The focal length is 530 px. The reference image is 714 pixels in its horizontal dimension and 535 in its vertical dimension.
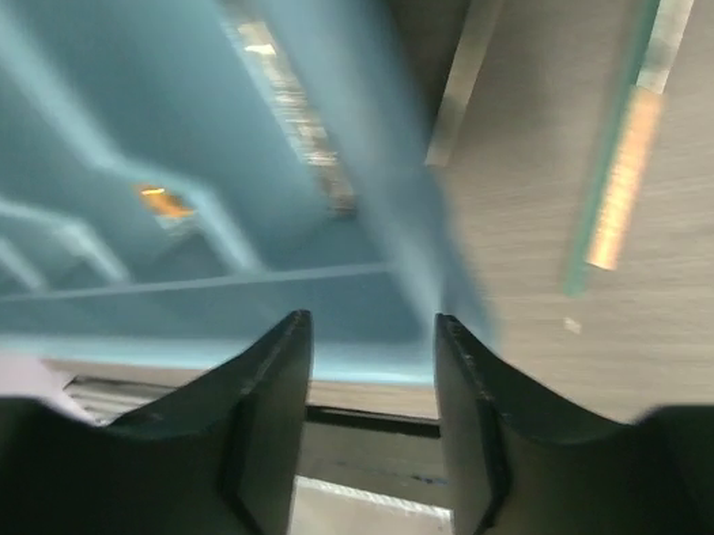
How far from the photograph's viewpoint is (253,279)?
25.0cm

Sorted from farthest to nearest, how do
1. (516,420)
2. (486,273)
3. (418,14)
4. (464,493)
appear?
(486,273), (418,14), (464,493), (516,420)

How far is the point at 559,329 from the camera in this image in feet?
0.865

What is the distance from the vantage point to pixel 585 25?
168 mm

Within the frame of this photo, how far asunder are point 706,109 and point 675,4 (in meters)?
0.036

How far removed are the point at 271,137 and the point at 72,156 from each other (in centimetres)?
13.6

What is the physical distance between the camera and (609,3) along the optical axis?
6.32 inches

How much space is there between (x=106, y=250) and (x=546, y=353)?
0.256 meters

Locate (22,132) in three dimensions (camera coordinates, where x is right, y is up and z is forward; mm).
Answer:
(-179, 73, 290)

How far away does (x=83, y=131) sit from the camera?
7.84 inches

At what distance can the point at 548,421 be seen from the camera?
74mm

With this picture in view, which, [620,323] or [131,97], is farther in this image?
[620,323]

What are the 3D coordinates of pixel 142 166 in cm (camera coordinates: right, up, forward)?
(-8.4, 4.0, 21.0)

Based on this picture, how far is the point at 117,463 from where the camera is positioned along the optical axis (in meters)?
0.047

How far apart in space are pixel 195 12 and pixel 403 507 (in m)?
0.455

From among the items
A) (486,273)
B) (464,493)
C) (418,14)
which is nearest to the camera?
(464,493)

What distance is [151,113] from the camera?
0.212 metres

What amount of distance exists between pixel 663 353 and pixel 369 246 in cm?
15.0

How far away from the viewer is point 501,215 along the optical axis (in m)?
0.234

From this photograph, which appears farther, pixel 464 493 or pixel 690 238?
pixel 690 238

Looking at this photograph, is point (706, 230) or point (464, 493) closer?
point (464, 493)

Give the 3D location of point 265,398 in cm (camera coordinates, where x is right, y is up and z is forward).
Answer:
(-1.6, -2.3, 9.3)

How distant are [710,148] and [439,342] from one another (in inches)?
4.83
